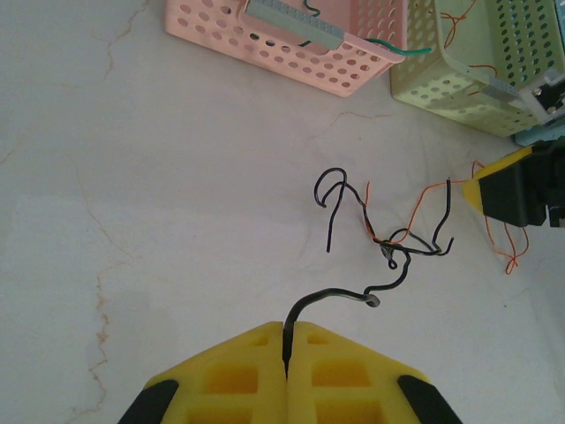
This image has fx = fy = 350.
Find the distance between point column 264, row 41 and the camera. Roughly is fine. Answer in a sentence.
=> Looking through the camera, point column 264, row 41 is about 296mm away.
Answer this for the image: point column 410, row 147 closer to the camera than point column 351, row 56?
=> No.
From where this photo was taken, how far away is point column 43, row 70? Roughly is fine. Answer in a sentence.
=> The depth of point column 43, row 70 is 258mm.
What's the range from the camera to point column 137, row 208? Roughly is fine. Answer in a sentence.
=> The depth of point column 137, row 208 is 260mm.
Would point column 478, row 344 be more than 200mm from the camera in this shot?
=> Yes.
